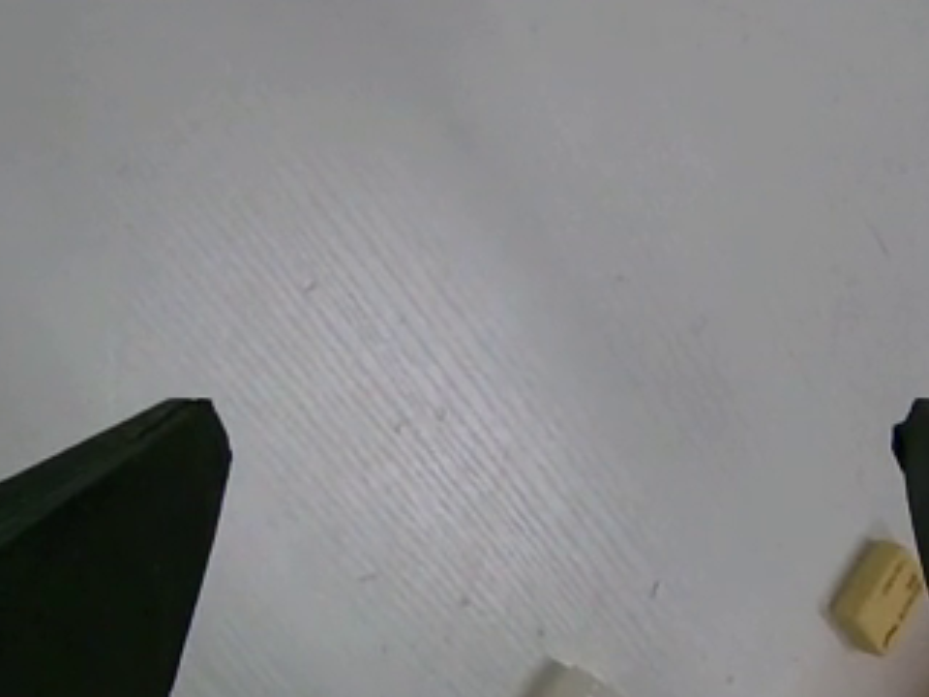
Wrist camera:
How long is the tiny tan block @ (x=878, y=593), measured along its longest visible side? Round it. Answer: Around 4 centimeters
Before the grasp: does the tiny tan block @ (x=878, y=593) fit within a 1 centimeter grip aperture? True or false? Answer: False
